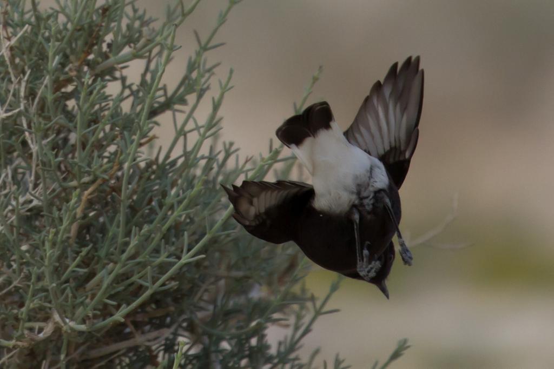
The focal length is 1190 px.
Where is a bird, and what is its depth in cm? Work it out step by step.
Position in the image: (343, 181)
Edges: (301, 249), (419, 58)
Apparent size = √((419 - 301)² + (249 - 58)²) = 225 px
Real size ≈ 13.0 cm
Depth = focal length · real size / apparent size = 1190 · 13.0 / 225 = 68.8 cm
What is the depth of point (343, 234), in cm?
68.9
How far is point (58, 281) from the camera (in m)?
0.65
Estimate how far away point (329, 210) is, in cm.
68.3
